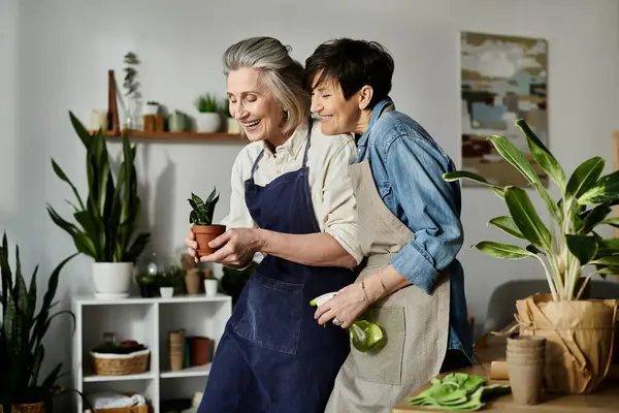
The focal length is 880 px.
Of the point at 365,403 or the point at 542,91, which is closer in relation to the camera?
the point at 365,403

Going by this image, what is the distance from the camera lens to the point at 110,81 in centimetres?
501

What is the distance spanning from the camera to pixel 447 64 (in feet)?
18.9

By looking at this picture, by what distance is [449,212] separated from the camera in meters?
1.91

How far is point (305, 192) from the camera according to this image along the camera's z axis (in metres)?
2.35

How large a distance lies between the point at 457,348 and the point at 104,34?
144 inches

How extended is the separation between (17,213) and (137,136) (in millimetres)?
797

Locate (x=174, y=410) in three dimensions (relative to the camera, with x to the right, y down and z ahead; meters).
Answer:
(-0.75, 1.14, 4.92)

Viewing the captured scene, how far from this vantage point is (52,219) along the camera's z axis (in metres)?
4.85

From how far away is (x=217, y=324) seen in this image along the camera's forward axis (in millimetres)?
5086

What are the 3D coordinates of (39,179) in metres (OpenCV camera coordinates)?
(-1.52, -0.15, 4.95)

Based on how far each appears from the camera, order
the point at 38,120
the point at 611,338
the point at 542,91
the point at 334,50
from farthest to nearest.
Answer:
the point at 542,91 → the point at 38,120 → the point at 334,50 → the point at 611,338

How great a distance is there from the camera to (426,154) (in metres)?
1.96

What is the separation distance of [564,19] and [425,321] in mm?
4662

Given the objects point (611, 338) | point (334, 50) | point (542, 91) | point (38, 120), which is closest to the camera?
point (611, 338)

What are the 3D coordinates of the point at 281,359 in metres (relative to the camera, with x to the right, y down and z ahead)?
(-0.07, 0.40, 2.30)

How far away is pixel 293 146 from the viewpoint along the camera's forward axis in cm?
241

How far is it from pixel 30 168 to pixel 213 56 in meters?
1.24

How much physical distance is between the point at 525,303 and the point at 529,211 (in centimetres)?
18

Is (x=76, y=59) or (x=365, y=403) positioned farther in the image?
(x=76, y=59)

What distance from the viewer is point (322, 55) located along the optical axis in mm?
2201

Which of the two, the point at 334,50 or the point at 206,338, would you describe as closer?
the point at 334,50

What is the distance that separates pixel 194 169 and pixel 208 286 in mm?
734
